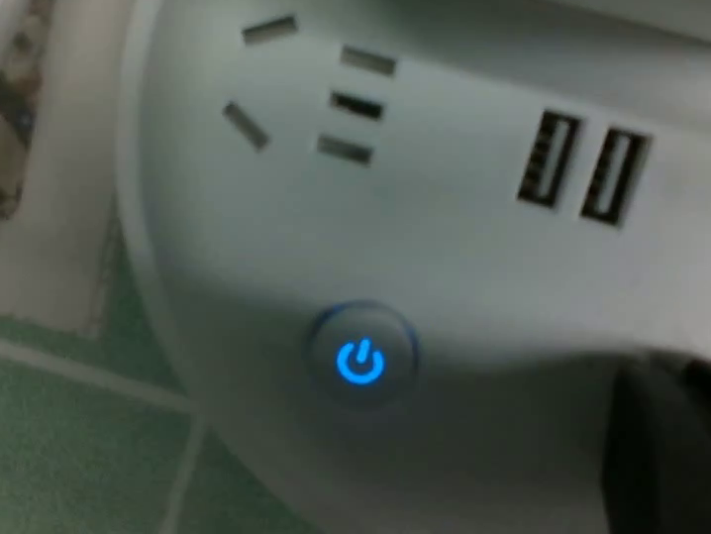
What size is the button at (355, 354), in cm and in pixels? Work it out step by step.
Actual span ≈ 1.5 cm
Edges: (308, 354), (416, 354)
Apparent span = 416 - 308 = 108 px
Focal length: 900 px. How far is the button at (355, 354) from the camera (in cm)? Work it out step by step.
Distance = focal length × actual span / apparent span = 900 × 1.5 / 108 = 12.5 cm
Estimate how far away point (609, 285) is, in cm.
12.2
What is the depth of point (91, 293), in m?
0.158
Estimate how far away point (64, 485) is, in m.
0.166
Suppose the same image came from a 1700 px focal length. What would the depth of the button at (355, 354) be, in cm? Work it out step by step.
Distance = focal length × actual span / apparent span = 1700 × 1.5 / 108 = 23.6 cm
